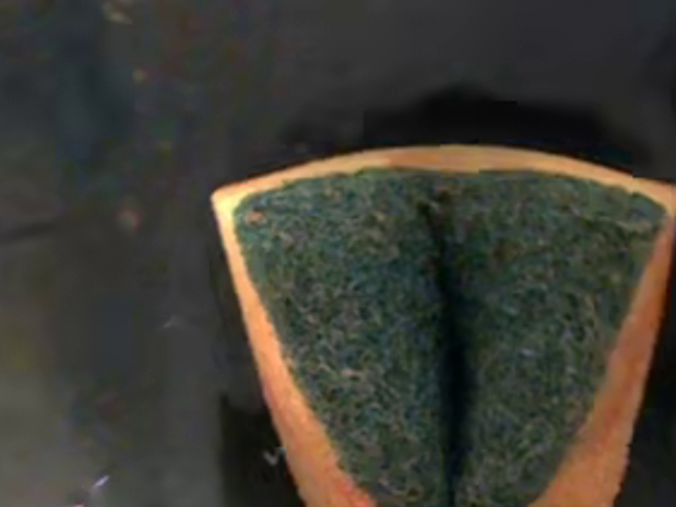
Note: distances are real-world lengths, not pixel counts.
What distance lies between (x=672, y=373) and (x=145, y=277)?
7.8cm

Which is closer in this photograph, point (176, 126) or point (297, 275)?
point (297, 275)

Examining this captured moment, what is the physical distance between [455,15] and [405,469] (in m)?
0.06

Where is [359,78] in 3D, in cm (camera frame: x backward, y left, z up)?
(-11.3, -0.4, 2.5)

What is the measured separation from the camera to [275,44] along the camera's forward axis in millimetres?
115

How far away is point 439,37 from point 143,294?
0.06m

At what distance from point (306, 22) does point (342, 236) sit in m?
0.04

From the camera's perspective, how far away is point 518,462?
3.45 inches

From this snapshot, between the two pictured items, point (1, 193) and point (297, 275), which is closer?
point (297, 275)

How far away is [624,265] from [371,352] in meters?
0.03

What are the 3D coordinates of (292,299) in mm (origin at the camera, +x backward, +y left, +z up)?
(-96, 5, -6)

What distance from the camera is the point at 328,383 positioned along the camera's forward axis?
93 mm

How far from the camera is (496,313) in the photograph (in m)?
0.09

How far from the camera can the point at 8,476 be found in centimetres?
12.3

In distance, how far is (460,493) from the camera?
0.09 metres

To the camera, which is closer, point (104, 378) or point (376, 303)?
point (376, 303)

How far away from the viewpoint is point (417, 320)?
92 millimetres

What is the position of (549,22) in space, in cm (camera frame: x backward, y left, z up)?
(-10.9, -3.0, 3.3)

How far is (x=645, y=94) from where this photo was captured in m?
0.11

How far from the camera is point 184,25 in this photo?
117mm
